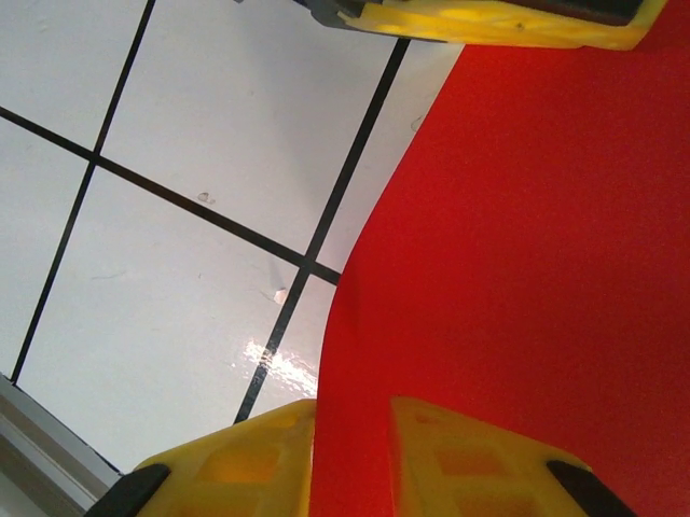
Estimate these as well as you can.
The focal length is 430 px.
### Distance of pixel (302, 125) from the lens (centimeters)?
13.4 centimeters

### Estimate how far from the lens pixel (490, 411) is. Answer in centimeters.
11.1 centimeters

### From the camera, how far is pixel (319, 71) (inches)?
5.2 inches

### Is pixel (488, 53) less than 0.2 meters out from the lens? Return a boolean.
True

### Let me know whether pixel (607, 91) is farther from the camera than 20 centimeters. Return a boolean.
False

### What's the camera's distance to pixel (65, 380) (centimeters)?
16.4 centimeters

